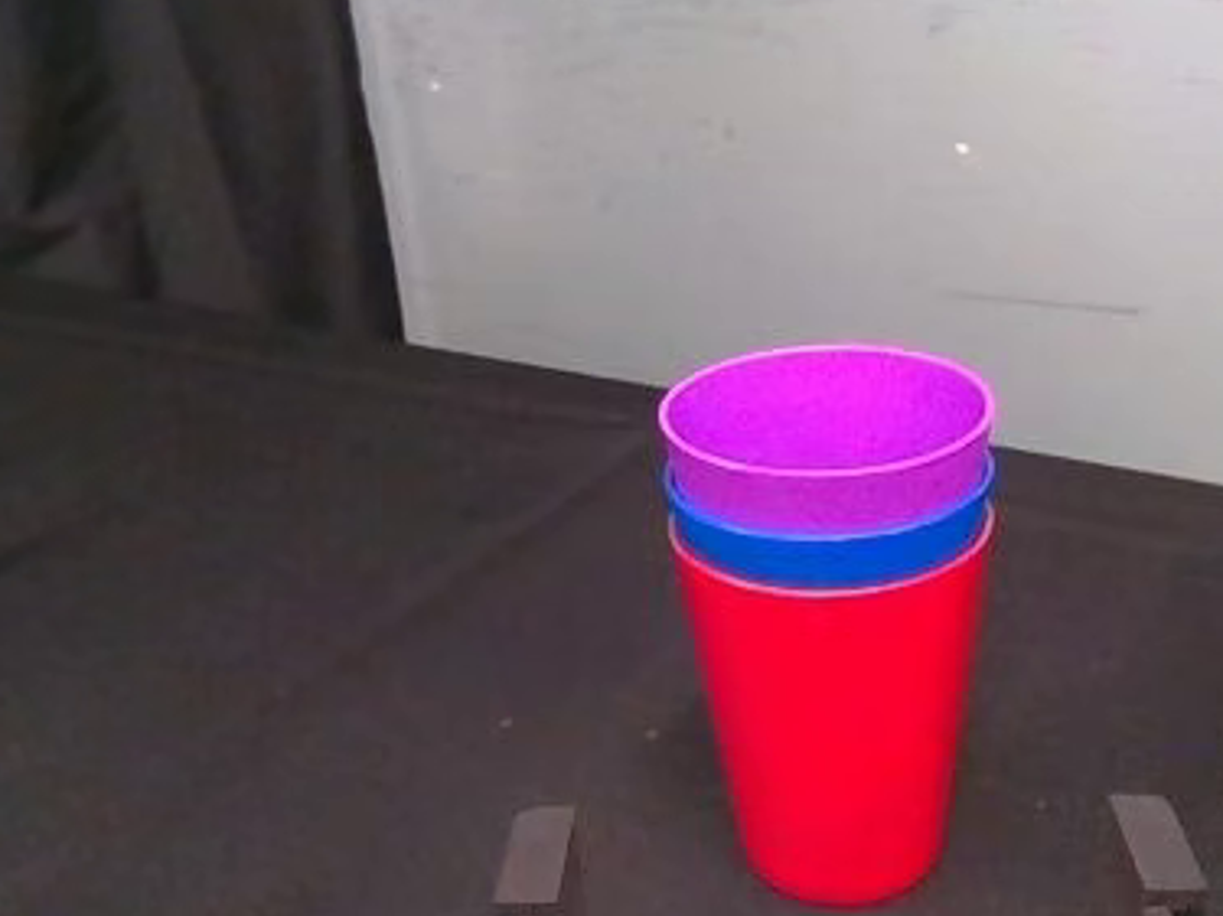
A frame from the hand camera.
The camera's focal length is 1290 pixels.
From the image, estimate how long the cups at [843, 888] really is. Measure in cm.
11.6 centimetres.
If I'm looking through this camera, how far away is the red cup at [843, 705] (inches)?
9.4 inches.
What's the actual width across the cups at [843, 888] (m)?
0.053 metres.
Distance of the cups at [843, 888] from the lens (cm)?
26.5 centimetres.
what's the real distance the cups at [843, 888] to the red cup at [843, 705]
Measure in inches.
2.0 inches.
